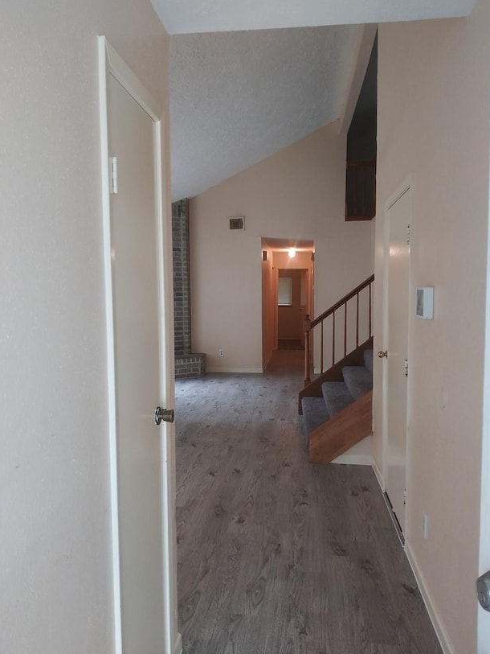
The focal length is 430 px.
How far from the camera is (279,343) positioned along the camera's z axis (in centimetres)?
1143

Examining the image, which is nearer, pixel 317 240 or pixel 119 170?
pixel 119 170

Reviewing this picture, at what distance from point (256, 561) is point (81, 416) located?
72.1 inches

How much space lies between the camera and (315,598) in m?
2.05

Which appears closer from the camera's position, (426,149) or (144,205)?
(144,205)

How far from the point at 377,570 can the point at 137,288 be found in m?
1.96

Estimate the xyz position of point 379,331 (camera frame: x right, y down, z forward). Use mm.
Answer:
(997, 36, 3228)

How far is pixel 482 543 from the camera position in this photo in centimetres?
72

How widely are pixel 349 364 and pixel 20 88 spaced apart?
4.55m

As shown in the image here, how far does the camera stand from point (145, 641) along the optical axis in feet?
4.37

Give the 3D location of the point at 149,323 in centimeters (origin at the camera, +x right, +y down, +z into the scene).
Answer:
(-31, -1, 141)

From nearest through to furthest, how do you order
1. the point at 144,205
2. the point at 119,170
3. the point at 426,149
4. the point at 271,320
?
the point at 119,170
the point at 144,205
the point at 426,149
the point at 271,320

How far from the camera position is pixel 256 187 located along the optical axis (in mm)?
7389

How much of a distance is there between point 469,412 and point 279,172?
21.4 feet

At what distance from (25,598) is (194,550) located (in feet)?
6.30

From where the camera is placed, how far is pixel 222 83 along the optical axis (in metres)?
4.21

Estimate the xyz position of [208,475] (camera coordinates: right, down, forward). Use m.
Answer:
(-0.29, 1.18, 3.46)

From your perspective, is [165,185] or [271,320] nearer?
[165,185]

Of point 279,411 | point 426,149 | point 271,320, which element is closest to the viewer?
point 426,149

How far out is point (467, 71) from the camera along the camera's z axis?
1491mm

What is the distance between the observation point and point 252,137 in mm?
6010

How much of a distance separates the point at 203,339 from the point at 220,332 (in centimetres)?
34

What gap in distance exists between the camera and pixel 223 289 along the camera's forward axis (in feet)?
25.2
